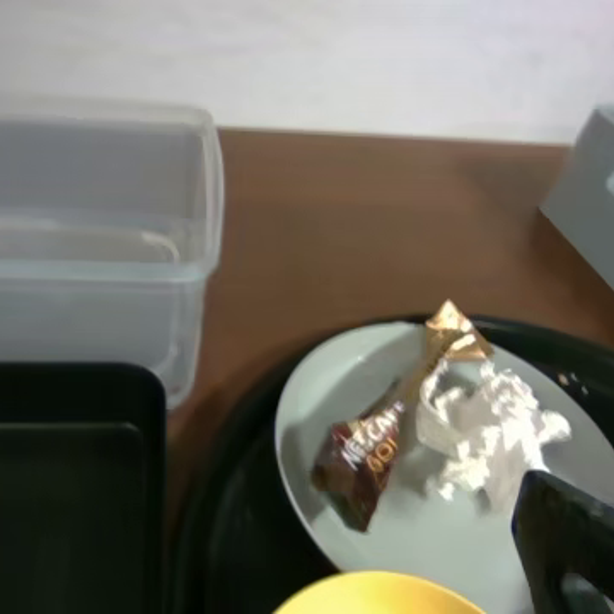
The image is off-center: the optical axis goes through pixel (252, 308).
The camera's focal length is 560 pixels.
[request] Give me the position of the white tissue, taking the gripper's closed fingertip point as the reference, in millimetres along the camera axes (x right, y up, z backward).
[reply] (122, -26, -182)
[request] Relative to the gripper's fingertips, what are the x, y and z of the wrapper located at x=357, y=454? Camera axes x right, y up, z backward; units millimetres.
[reply] (53, -37, -173)
